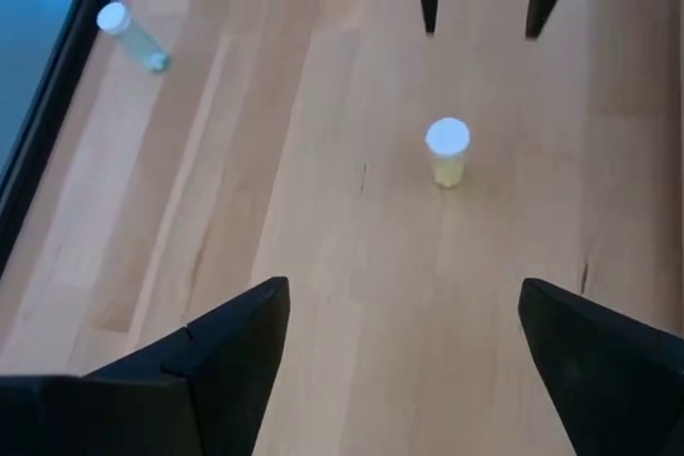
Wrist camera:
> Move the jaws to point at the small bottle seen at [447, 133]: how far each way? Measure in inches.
Correction is 1.6 in right and 1.0 in up.
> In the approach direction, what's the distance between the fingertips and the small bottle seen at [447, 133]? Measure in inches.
Around 6.4 in forward.
